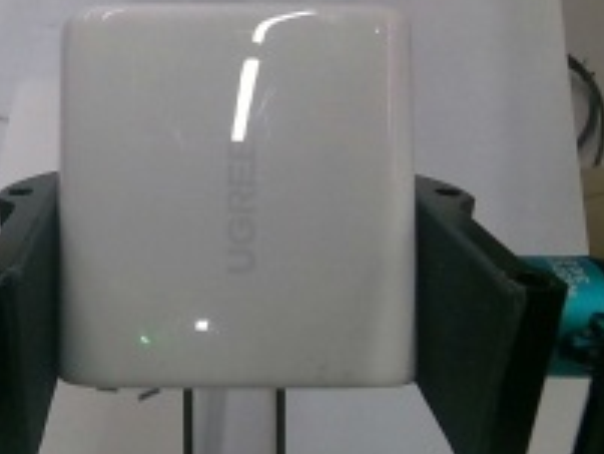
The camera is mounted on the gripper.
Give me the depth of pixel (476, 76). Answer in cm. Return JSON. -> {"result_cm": 28.3}
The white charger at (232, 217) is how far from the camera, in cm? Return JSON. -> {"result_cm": 9.4}
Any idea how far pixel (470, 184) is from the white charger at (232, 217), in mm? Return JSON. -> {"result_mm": 188}
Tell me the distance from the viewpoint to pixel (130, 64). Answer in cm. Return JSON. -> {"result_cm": 9.2}
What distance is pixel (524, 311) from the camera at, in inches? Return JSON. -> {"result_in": 3.2}
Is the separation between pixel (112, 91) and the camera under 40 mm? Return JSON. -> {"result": false}
